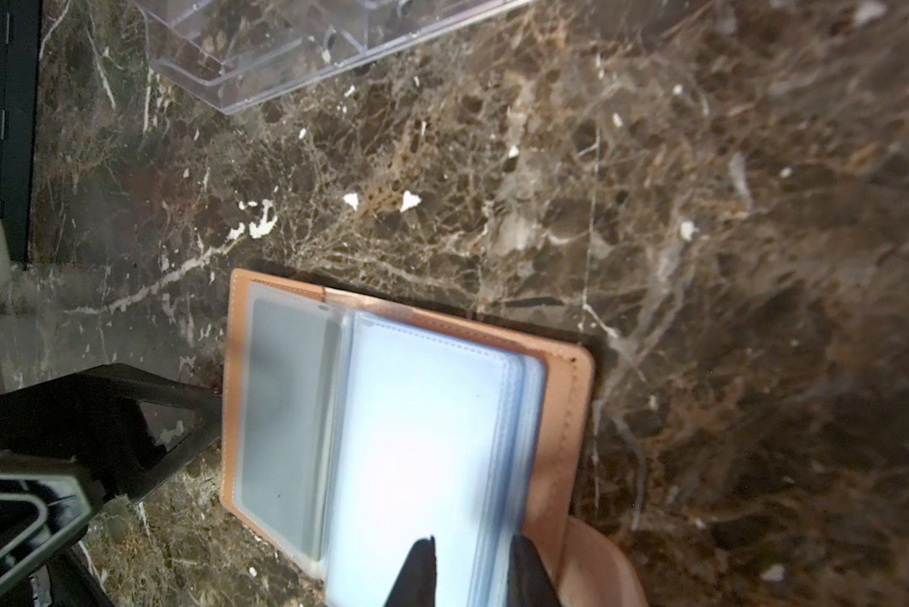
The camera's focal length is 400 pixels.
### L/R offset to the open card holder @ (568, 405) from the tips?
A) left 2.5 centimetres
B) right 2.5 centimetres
B

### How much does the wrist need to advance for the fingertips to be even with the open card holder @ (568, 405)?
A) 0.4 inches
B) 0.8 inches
B

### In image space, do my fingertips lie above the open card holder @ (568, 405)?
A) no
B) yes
A

